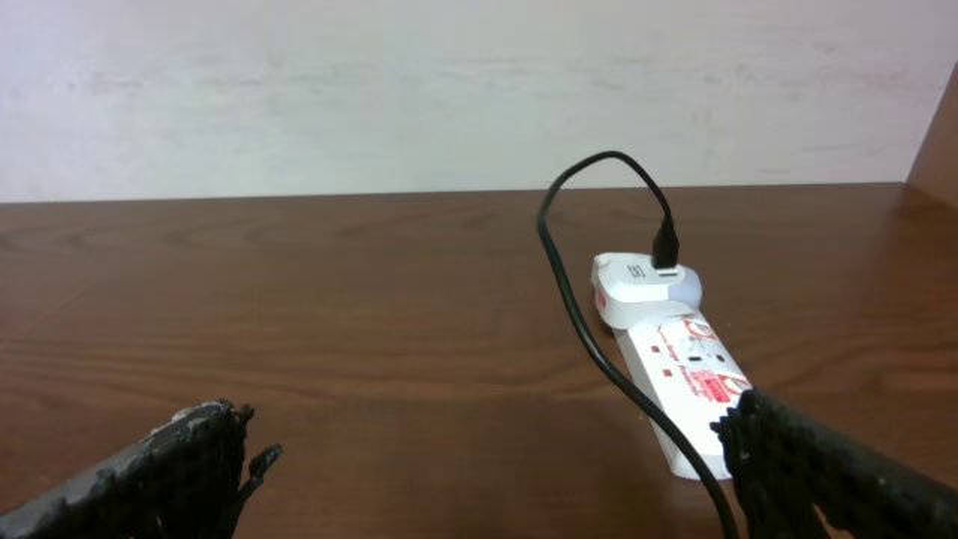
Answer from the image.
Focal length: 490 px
Which side would I find the white adapter on relative to my fingers, left or right? Answer: right
tcp to the white adapter along the approach axis, how far
[cm] Answer: 17.7
